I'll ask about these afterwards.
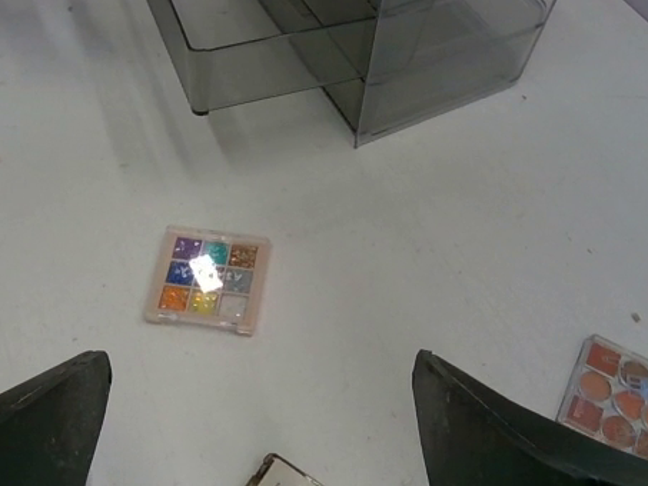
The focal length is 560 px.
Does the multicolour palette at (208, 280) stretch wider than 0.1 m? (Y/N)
N.
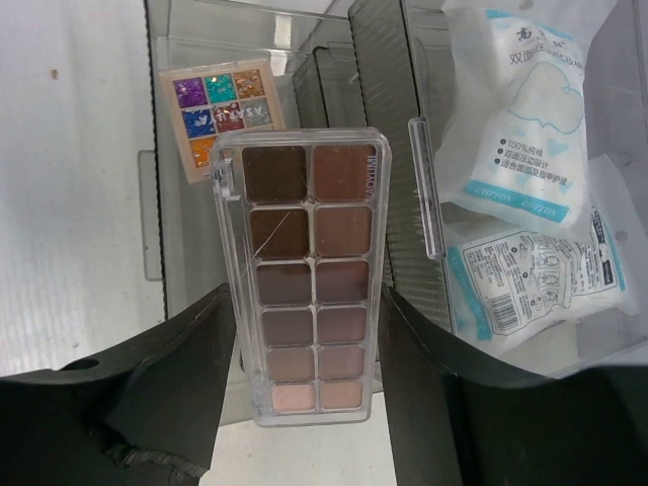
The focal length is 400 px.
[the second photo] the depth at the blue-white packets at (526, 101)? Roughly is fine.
0.21 m.
